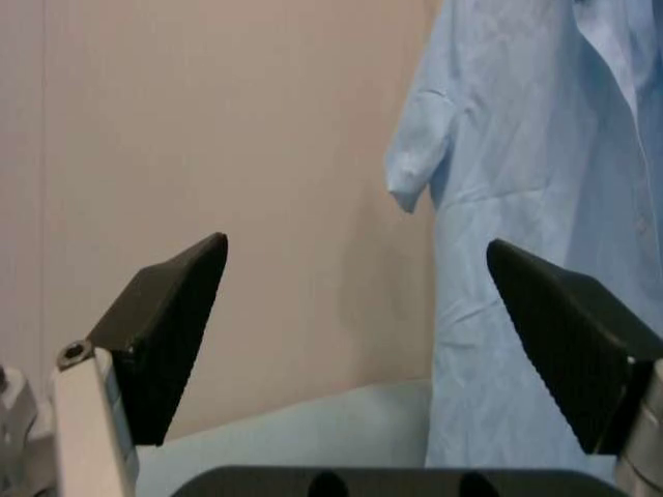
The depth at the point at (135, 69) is 0.425 m.
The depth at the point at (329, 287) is 0.612 m.
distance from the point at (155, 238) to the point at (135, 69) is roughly 0.164 m
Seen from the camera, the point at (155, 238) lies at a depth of 0.446 m.
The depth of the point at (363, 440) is 0.531 m.
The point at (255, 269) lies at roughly 0.530 m from the camera.
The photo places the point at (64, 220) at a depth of 0.388 m.
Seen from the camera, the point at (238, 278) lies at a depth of 0.515 m.
